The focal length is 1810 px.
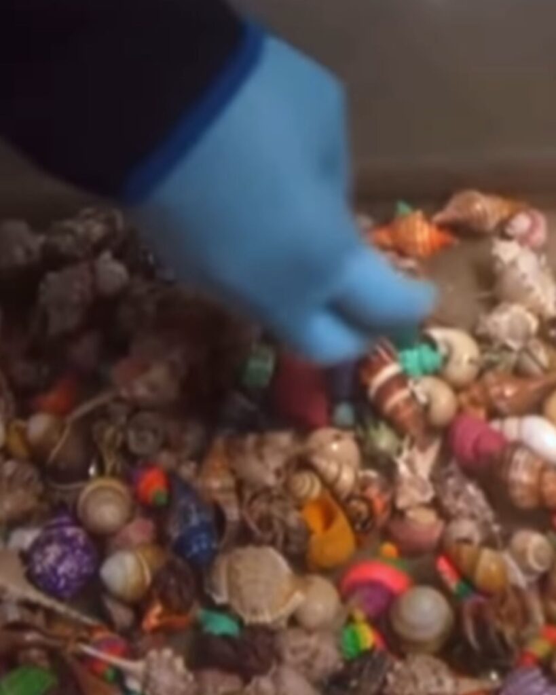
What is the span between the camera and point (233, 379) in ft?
3.15

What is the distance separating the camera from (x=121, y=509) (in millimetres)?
921

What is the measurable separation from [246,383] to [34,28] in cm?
48

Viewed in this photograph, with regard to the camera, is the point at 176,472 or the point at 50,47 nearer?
the point at 50,47

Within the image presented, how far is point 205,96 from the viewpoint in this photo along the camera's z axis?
50 centimetres

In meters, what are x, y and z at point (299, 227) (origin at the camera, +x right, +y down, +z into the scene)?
(0.01, -0.03, 0.52)

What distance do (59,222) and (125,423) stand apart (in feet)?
0.47

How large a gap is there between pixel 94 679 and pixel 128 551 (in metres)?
0.07

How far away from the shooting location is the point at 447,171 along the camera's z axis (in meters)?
1.05

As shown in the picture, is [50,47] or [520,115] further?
[520,115]

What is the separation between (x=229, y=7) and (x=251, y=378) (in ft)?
1.50

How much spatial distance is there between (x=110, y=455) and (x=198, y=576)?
0.28 feet

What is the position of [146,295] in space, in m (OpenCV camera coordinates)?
(-0.07, -0.03, 0.98)

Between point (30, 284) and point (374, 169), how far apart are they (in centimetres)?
21

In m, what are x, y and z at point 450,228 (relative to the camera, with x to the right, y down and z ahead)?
(0.10, -0.07, 1.04)

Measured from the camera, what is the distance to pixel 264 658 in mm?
867

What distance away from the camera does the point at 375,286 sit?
546 mm

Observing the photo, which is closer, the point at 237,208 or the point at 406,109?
the point at 237,208

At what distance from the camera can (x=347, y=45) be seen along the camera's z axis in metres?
1.01

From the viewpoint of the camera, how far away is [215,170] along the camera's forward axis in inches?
19.8

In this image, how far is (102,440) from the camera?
94 cm
